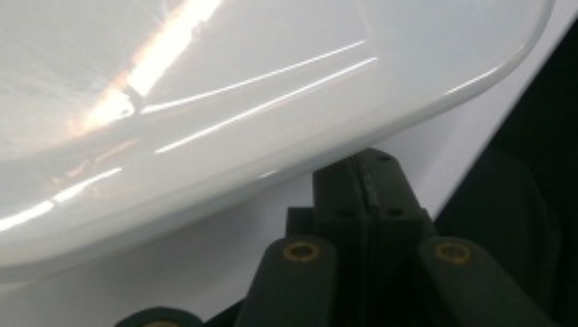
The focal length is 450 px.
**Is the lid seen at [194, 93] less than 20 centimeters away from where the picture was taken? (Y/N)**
Y

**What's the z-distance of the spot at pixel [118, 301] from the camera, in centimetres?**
11.8 centimeters

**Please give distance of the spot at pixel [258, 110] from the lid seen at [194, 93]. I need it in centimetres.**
1.7 centimeters

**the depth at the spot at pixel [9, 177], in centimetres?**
10.4 centimeters

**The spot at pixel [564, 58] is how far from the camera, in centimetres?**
16.1 centimeters

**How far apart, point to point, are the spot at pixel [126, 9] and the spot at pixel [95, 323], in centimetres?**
8.5 centimeters

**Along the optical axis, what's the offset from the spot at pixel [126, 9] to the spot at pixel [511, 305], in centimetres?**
-6.9 centimeters

